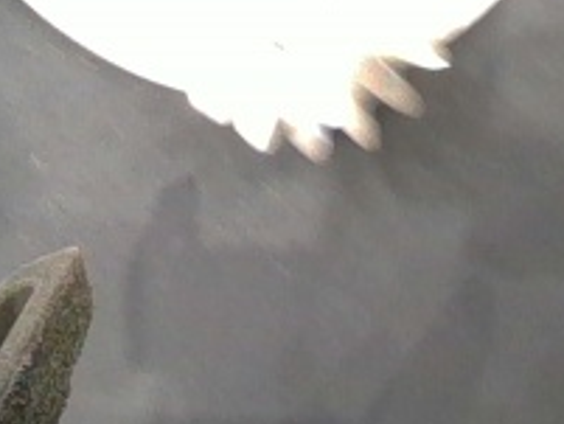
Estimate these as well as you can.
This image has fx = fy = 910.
the spot at column 71, row 161 distance from viewpoint - 8.5 inches
the spot at column 562, row 169 distance from lens - 7.9 inches
depth to the spot at column 217, row 397 - 8.8 inches
the spot at column 287, row 46 observed depth - 7.9 inches
the spot at column 85, row 414 observed depth - 9.0 inches
depth to the spot at column 144, row 169 - 8.4 inches
viewer distance to the spot at column 51, row 164 - 8.5 inches
